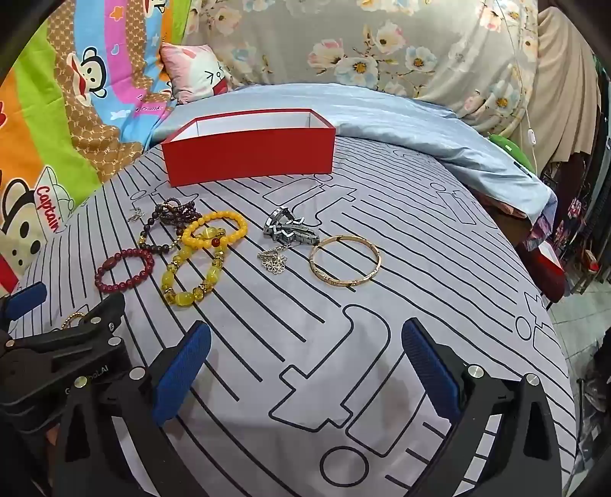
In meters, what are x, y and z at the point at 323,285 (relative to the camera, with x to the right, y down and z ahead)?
(0.012, 0.021, 0.175)

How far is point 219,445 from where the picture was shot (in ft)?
0.29

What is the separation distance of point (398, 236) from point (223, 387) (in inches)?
7.78

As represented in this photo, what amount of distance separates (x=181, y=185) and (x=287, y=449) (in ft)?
1.04

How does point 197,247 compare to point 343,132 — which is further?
point 343,132

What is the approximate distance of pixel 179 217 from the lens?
21.7cm

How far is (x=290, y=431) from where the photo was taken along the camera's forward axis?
0.10 metres

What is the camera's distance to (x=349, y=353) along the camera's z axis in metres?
0.14

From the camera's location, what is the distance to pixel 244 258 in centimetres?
19.3

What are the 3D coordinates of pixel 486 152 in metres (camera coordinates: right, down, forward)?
(0.570, -0.333, 0.533)

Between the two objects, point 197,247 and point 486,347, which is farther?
point 197,247

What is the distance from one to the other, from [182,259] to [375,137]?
1.464 ft

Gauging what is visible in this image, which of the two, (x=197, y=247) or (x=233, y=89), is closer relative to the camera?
(x=197, y=247)

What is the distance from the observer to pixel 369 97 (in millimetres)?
882

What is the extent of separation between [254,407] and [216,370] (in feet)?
0.11

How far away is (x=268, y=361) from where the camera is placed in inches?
5.16

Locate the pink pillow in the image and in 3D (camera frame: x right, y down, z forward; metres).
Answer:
(193, 74), at (-0.494, -0.792, 0.708)

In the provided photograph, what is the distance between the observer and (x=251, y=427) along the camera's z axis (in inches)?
3.97
